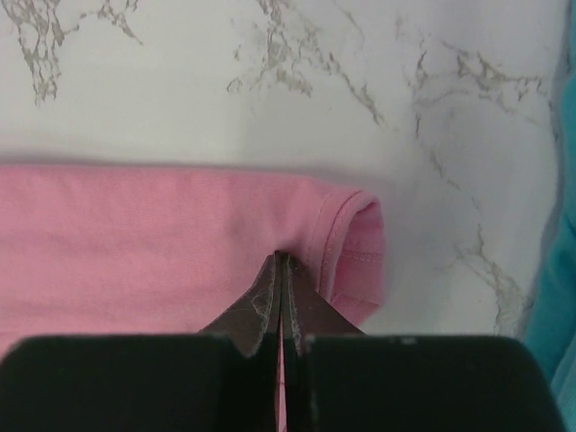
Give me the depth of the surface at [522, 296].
140 millimetres
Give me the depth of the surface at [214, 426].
33 millimetres
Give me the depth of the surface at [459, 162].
136 millimetres
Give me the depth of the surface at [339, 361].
33 millimetres
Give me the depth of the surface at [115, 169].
159 millimetres
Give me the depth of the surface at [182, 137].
155 millimetres
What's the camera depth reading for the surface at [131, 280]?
164 millimetres
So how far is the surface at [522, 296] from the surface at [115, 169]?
167 millimetres
